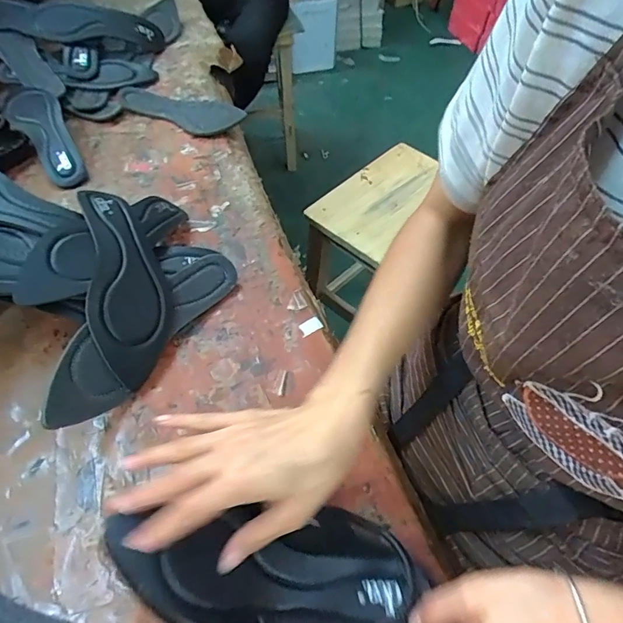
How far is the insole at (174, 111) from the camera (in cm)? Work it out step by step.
Edges: (117, 95), (246, 115)
Real size ≈ 20.9 cm
Apparent size = √((246 − 117)² + (115 − 95)²) = 131 px
Focal length ≈ 430 px
Distance = focal length × real size ÷ apparent size = 430 × 20.9 ÷ 131 = 68.6 cm
